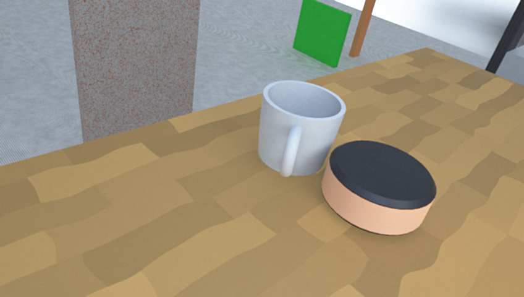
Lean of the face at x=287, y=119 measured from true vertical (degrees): 1 degree
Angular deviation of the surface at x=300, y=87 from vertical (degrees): 1 degree
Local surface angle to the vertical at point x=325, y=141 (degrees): 5 degrees
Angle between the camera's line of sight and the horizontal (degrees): 33 degrees
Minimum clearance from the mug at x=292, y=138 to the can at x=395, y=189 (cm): 0.6 centimetres
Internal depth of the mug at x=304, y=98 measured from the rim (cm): 5.6 centimetres
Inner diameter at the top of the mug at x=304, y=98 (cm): 6.3 centimetres
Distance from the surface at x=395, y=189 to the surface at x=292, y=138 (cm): 8.4 centimetres
